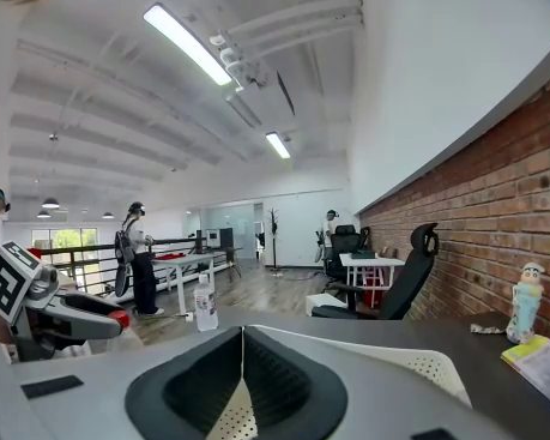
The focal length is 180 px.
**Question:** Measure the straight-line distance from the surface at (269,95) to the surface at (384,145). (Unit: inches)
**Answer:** 58.3

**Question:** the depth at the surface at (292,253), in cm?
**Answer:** 512.8

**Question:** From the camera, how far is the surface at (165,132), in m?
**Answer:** 3.732

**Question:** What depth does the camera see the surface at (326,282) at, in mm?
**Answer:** 3591

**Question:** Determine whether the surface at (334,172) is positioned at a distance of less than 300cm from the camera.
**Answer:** nope

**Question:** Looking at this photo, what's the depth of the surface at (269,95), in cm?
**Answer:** 211.1

